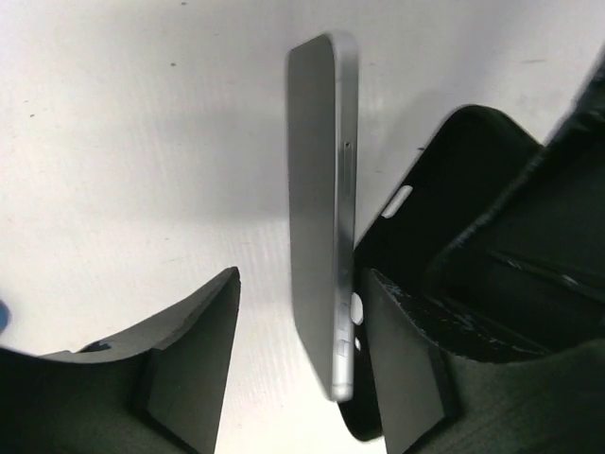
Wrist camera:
What forward distance along the gripper's pointing direction separates the fingertips from the phone at x=322, y=82 in centimetres? Return JSON.
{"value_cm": 4.4}
Is the pointing axis of your fingers within 3 cm of the phone at x=322, y=82? Return JSON.
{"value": false}
